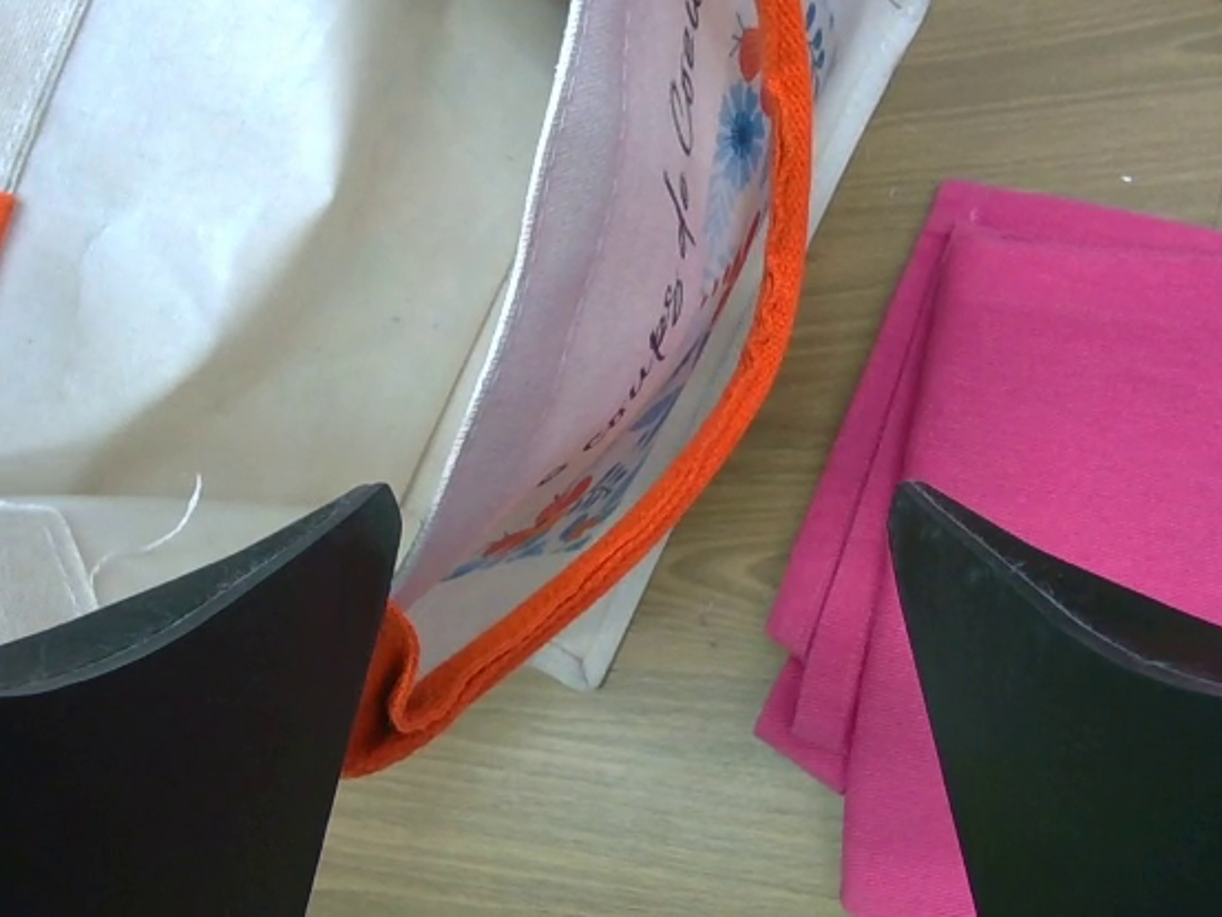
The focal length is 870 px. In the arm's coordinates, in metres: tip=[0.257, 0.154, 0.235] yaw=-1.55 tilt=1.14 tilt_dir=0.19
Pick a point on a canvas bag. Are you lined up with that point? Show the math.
Canvas bag: pixel (354, 219)
Going straight down, the gripper lands at: (842, 554)
Offset right in the image ≈ -0.144 m
Offset up in the image ≈ 0.115 m
Image right, in the arm's axes = (cos(yaw), sin(yaw)) = (cos(-1.55), sin(-1.55)) = (0.021, -1.000)
Image up, in the arm's axes = (-sin(yaw), cos(yaw)) = (1.000, 0.021)
Move = offset right × image right + offset up × image up = -0.144 × (0.021, -1.000) + 0.115 × (1.000, 0.021) = (0.112, 0.146) m
New position = tip + move = (0.257, 0.154) + (0.112, 0.146) = (0.369, 0.300) m
Length of the move = √(0.112² + 0.146²) = 0.184 m
Lined up (within 0.02 m)? 0.184 ≥ 0.02, so no
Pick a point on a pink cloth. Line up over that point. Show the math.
Pink cloth: pixel (1121, 385)
Going straight down, the gripper lands at: (842, 554)
Offset right in the image ≈ 0.101 m
Offset up in the image ≈ 0.053 m
Image right, in the arm's axes = (cos(yaw), sin(yaw)) = (cos(-1.55), sin(-1.55)) = (0.021, -1.000)
Image up, in the arm's axes = (-sin(yaw), cos(yaw)) = (1.000, 0.021)
Move = offset right × image right + offset up × image up = 0.101 × (0.021, -1.000) + 0.053 × (1.000, 0.021) = (0.055, -0.100) m
New position = tip + move = (0.257, 0.154) + (0.055, -0.100) = (0.312, 0.054) m
Length of the move = √(0.055² + (-0.100)²) = 0.114 m
Lined up before moving (within 0.02 m)? 0.114 ≥ 0.02, so no
